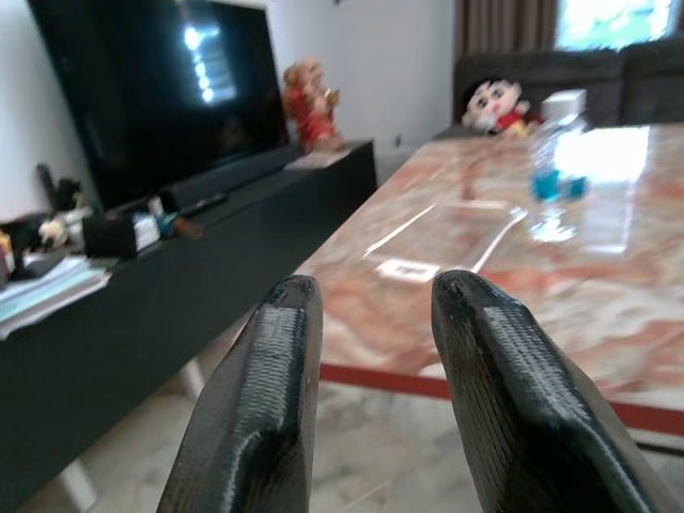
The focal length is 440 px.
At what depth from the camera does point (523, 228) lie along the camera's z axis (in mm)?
486

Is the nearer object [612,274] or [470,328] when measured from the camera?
[470,328]

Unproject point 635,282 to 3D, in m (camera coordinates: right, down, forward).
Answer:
(0.238, 0.023, 0.354)

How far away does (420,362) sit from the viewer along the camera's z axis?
0.954 feet

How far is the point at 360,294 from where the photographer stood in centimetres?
39.2

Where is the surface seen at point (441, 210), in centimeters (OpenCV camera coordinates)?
(12.9, -6.1, 58.2)

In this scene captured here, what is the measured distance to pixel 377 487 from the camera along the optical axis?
1023mm

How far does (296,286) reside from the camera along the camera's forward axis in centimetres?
8.4

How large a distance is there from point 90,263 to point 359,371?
960 mm

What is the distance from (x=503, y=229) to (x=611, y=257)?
0.385 feet

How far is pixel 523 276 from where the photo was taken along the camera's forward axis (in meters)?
0.39

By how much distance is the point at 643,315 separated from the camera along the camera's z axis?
312 millimetres

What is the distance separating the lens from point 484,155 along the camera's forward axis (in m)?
0.87

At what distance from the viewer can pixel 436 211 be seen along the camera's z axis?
0.58 m

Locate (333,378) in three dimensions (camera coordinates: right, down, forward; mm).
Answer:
(-8, 89, 311)

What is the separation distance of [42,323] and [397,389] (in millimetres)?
832

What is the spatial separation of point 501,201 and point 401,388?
1.255ft

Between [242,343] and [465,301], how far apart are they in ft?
0.13

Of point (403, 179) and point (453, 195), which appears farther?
point (403, 179)

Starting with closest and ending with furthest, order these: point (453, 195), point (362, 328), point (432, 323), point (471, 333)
point (471, 333) → point (432, 323) → point (362, 328) → point (453, 195)

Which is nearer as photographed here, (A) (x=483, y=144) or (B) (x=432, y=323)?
(B) (x=432, y=323)

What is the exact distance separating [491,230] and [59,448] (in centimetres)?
94.4

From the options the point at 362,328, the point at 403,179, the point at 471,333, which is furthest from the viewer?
the point at 403,179
